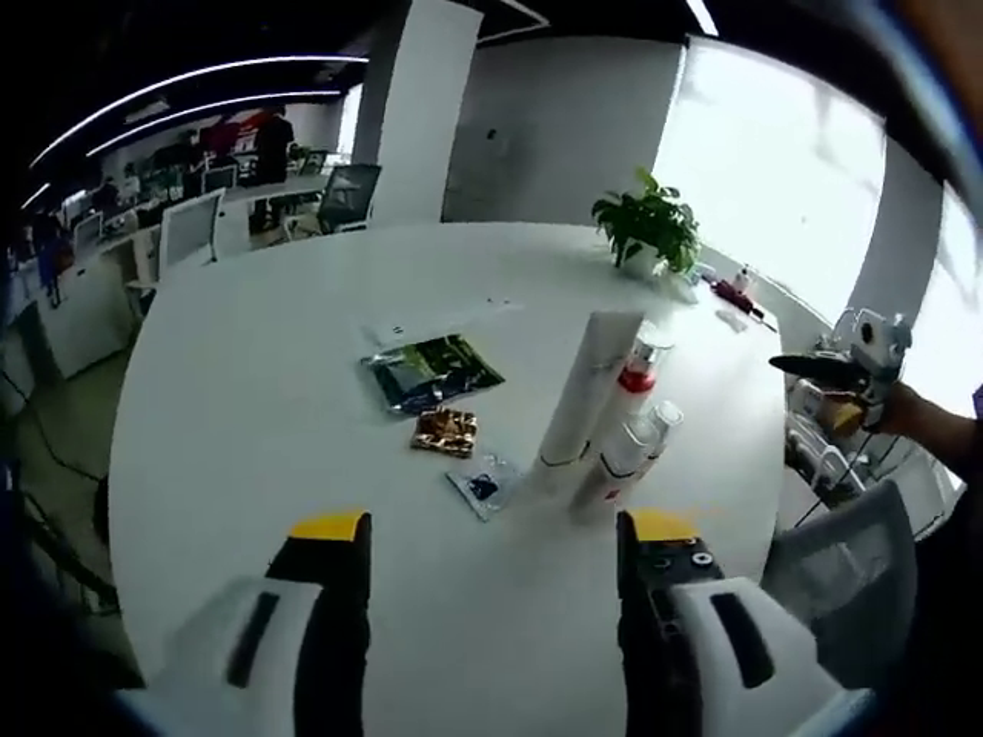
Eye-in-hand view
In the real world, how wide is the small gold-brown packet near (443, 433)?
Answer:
approximately 0.064 meters
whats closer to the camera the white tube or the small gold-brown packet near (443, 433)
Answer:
the white tube
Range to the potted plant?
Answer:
approximately 0.849 meters
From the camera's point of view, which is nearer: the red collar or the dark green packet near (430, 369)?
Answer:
the red collar
